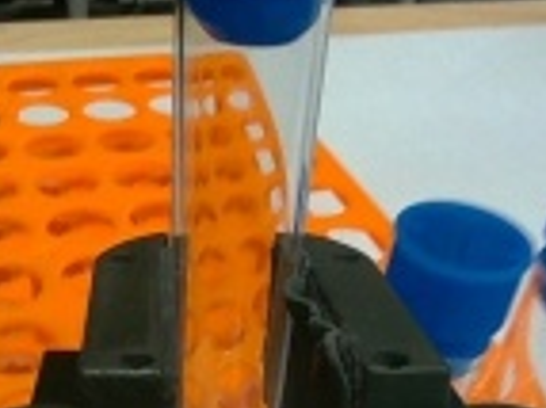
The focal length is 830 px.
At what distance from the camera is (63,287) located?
0.626ft

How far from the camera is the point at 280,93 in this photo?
0.230 feet

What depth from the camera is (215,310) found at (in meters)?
0.080

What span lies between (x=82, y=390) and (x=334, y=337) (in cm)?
2.5

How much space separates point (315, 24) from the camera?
68 mm

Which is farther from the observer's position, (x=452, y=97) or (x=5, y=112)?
(x=452, y=97)

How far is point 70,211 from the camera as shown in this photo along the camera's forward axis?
220 millimetres

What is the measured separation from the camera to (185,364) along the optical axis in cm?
8.3

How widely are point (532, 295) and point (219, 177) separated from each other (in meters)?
0.065

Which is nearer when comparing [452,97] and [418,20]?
[452,97]

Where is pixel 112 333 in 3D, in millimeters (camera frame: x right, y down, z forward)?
(-16, 13, 81)

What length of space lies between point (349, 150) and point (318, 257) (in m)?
0.280

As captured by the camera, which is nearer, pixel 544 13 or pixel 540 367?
pixel 540 367

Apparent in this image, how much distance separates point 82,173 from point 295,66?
17.8 cm

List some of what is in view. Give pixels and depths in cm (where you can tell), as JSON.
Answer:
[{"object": "orange rack", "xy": [66, 204], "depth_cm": 22.2}, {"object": "clear test tube", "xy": [238, 261]}]

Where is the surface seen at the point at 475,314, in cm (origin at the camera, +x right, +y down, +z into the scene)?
(2.3, 1.3, 10.1)

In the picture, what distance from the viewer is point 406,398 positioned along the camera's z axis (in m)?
0.075

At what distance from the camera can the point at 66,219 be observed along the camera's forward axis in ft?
0.717
